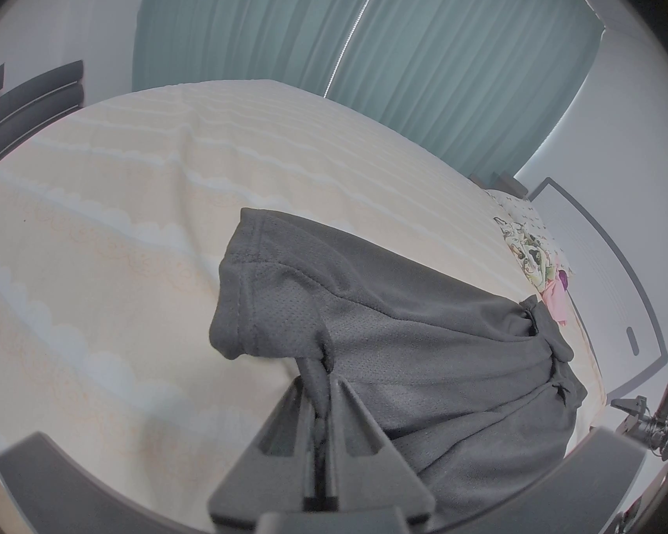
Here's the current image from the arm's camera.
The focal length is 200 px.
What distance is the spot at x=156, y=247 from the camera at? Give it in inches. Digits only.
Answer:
4
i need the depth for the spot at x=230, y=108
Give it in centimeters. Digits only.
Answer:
29
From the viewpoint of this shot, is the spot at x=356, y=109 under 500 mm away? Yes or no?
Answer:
no
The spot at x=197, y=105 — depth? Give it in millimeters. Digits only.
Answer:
255
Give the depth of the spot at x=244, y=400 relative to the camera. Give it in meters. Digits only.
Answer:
0.07
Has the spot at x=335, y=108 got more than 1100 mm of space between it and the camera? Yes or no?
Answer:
no
